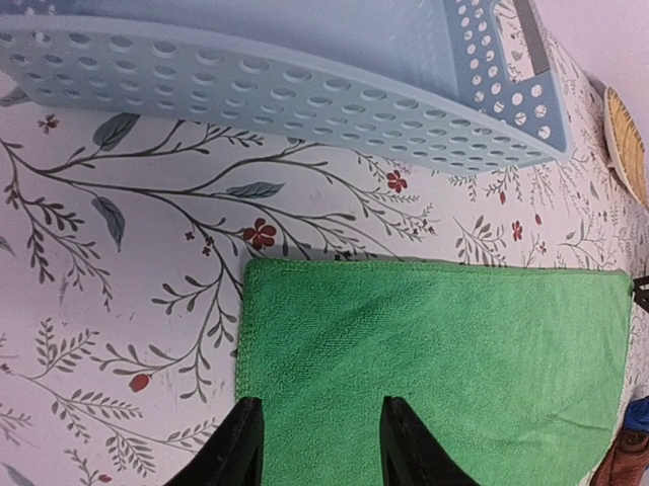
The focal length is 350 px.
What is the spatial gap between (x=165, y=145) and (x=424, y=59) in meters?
0.19

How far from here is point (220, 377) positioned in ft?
0.50

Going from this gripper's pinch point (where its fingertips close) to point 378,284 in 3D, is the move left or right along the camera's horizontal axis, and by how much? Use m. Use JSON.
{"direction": "right", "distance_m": 0.032}

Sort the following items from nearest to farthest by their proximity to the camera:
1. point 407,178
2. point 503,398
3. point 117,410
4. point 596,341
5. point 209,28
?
point 117,410
point 209,28
point 407,178
point 503,398
point 596,341

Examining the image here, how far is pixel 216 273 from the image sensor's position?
0.16m

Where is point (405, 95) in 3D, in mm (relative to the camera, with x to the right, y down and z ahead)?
(28, -48, 107)

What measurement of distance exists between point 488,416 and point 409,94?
241 millimetres

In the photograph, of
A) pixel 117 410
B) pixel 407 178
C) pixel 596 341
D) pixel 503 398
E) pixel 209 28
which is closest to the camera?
pixel 117 410

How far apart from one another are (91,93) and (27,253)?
0.259 ft

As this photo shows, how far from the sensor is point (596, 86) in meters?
0.40

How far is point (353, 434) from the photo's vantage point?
6.94 inches

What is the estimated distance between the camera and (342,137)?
0.556 ft

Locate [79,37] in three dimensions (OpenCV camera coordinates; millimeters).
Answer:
(-74, -61, 75)

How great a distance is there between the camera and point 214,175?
0.16 meters

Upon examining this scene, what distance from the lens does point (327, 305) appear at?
0.18m

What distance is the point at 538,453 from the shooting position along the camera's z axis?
0.822ft

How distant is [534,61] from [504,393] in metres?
0.24

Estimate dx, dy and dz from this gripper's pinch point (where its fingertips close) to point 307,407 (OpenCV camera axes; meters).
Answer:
(-0.007, 0.037, 0.074)

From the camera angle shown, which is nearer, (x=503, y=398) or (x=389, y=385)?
(x=389, y=385)

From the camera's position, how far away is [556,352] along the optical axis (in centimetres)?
26.8

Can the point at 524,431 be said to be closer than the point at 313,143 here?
No

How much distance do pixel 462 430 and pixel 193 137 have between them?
255mm

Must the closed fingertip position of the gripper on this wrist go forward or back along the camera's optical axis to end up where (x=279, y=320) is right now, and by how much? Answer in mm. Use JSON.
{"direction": "forward", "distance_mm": 71}

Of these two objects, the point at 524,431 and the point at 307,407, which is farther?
the point at 524,431

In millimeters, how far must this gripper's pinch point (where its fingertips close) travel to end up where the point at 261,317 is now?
74

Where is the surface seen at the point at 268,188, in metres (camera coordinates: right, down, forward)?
(-0.027, -0.025, 0.172)

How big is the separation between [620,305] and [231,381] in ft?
1.65
